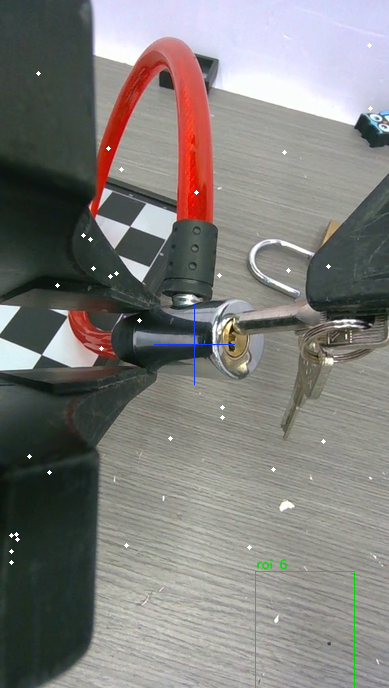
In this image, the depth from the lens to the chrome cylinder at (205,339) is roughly 99 mm.
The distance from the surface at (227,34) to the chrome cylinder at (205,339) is 551 mm.
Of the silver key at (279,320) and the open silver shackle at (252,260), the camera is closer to the silver key.
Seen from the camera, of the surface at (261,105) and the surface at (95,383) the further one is the surface at (261,105).
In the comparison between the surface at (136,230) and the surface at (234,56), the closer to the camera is the surface at (136,230).
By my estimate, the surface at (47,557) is 32 mm from the camera.
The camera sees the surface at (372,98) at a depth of 478 mm.
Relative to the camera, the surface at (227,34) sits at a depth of 463 mm.
